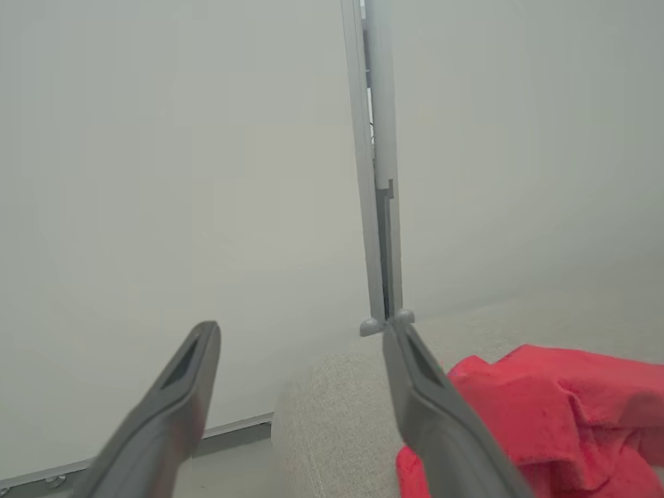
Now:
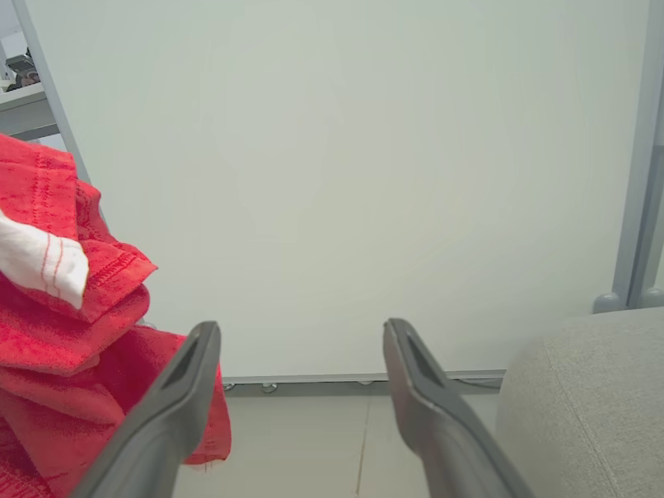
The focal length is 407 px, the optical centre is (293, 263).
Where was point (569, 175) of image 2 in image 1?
[316, 217]
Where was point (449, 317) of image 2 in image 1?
[236, 364]
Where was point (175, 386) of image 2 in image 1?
on the gripper
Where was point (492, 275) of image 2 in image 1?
[268, 316]
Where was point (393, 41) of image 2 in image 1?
[129, 94]
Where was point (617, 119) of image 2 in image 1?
[345, 167]
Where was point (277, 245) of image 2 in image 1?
[29, 317]
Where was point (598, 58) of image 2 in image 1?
[320, 116]
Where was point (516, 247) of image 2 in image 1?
[284, 287]
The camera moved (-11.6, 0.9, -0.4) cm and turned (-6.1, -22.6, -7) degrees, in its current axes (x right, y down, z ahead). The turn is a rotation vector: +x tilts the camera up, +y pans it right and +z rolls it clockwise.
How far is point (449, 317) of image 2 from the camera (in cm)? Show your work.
Match in image 1: (236, 364)
Lens distortion: small
Corrected for the turn = (236, 364) rotated by (6.1, 22.6, 7) degrees = (389, 322)
Shift in x = 389 - 449 = -60 px
Pixels from centre = 389 - 293 = 96 px
Depth = (focal length * move right - pixels from centre * move ahead) / shift = (407 * (-11.6) - 96 * (-0.4)) / (-60) = (-4721.2 - (-38.4)) / (-60) = -4682.8 / (-60) = 78.0 cm
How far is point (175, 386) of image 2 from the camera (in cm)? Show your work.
Match in image 1: it moves with the camera, so can't triangulate
Depth by eye ≈ 8.7 cm
